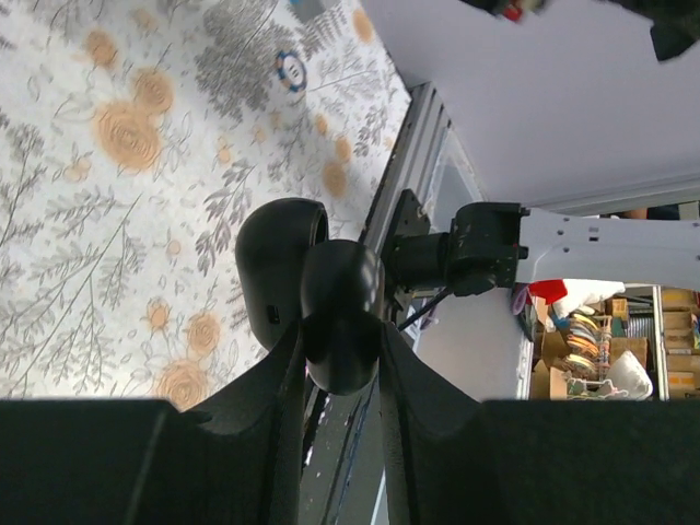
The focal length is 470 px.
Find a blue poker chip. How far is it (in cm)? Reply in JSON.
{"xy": [291, 68], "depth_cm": 44.9}
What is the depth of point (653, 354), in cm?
352.3
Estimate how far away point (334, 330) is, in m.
0.13
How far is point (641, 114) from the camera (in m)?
0.66
